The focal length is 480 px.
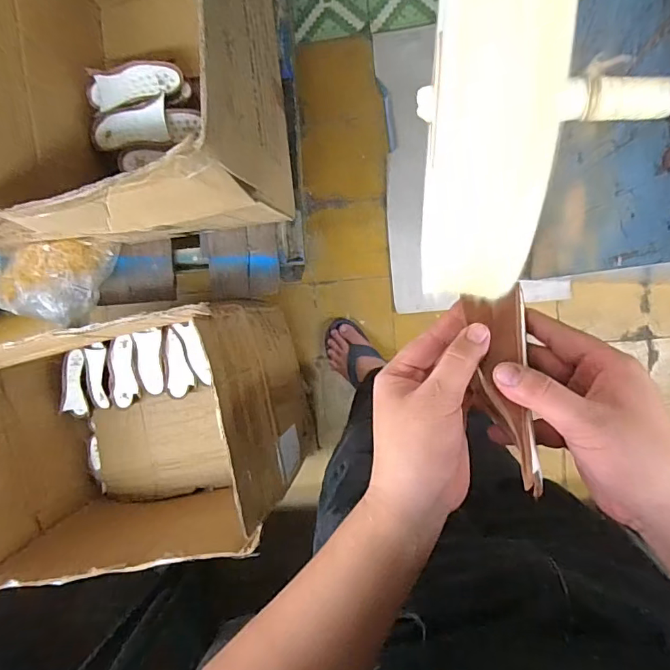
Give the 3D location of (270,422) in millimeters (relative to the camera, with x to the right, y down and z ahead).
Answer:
(-136, 184, 1016)

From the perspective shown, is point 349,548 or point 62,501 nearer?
point 349,548

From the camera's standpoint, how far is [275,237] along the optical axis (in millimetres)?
1003

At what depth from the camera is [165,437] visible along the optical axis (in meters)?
1.300

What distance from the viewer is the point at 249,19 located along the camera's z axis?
79.5 centimetres

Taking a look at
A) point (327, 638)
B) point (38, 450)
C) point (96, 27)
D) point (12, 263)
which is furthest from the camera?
point (38, 450)

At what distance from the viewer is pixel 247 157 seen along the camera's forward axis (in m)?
0.712

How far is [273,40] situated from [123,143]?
0.349 m

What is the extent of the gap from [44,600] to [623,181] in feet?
5.052

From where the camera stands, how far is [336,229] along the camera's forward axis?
129.7 centimetres

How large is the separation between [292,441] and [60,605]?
0.768 metres

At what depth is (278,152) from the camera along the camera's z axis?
0.896m

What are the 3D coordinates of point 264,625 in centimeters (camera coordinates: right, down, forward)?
(-4.9, 20.3, 33.8)

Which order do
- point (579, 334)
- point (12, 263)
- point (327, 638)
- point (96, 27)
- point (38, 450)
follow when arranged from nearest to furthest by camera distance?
point (327, 638), point (579, 334), point (96, 27), point (12, 263), point (38, 450)

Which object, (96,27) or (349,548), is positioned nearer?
(349,548)

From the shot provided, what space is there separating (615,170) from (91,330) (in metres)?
0.901

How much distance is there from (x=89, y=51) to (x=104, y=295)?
487 mm

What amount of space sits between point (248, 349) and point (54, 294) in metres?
0.438

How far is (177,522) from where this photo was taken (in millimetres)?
1157

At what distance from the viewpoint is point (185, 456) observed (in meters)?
1.299

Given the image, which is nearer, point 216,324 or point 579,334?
point 579,334

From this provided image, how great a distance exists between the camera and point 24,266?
1.074m

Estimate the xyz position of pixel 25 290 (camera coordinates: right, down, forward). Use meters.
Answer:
(-0.657, -0.094, 1.029)
